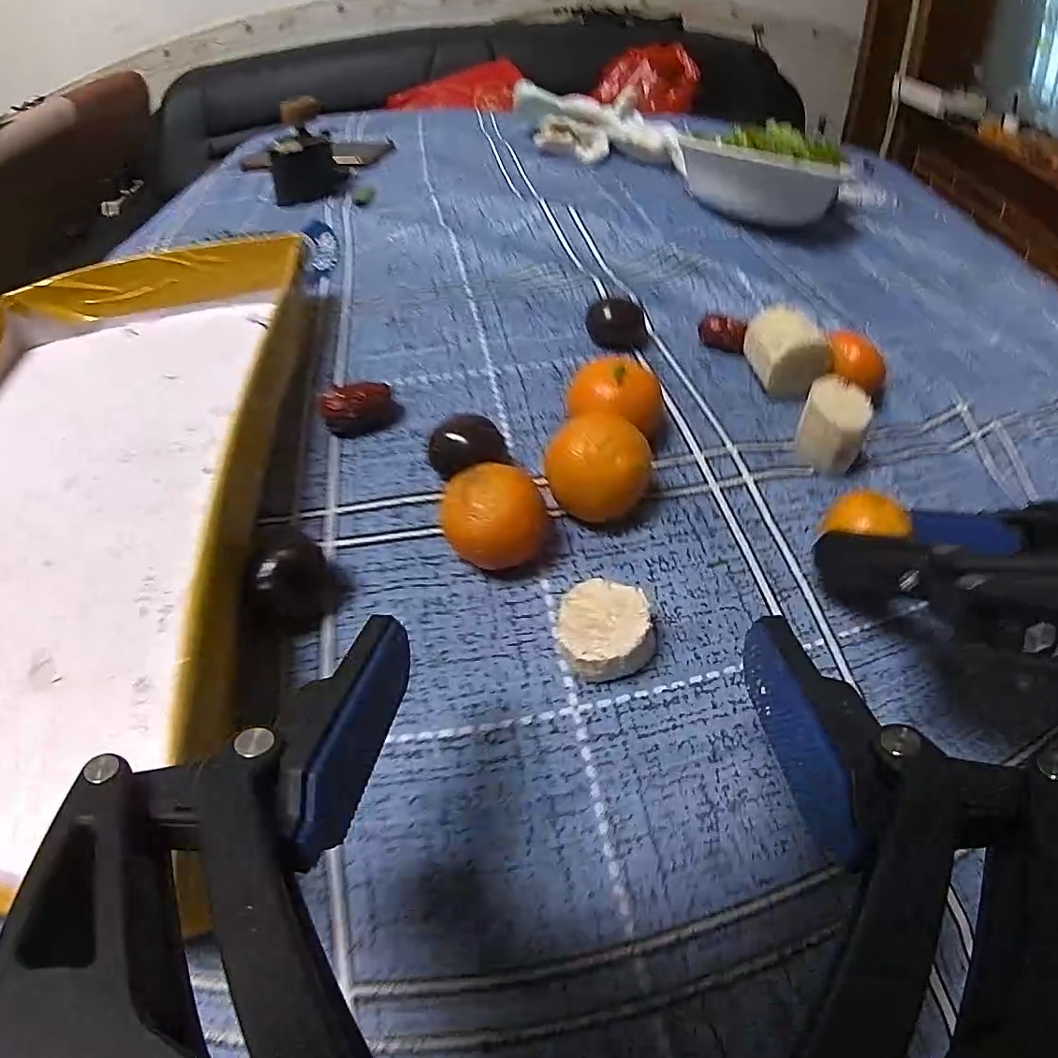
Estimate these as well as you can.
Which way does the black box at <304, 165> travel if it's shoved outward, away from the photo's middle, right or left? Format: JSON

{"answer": "left"}

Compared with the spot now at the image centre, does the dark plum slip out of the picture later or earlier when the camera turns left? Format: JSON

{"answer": "later"}

